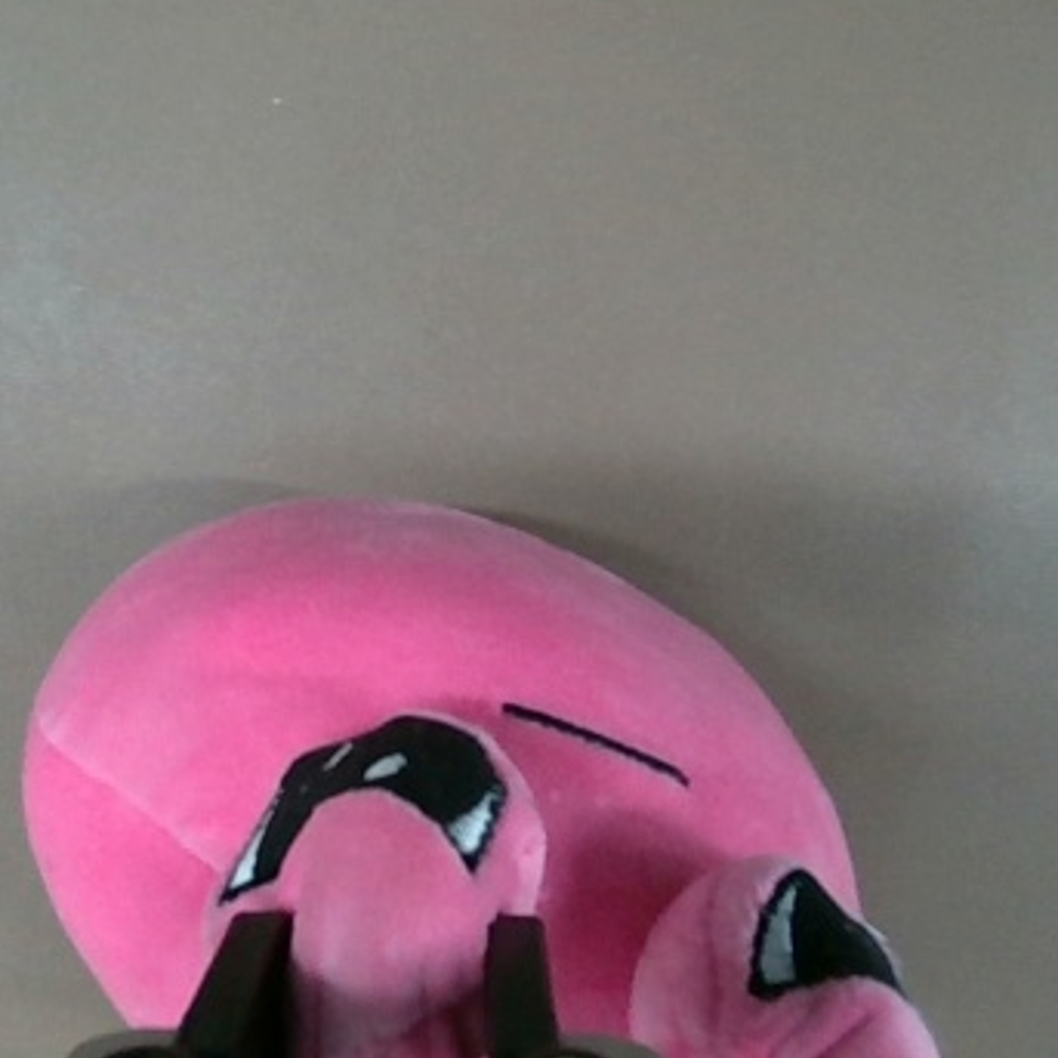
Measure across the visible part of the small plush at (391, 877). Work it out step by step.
Actual size ≈ 14.8 cm
Edge pixels: (72, 939), (826, 793)
Apparent size = sqrt((826 - 72)^2 + (939 - 793)^2) = 768 px
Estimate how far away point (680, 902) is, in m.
0.176
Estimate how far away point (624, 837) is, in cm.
19.1
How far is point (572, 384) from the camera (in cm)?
32.0
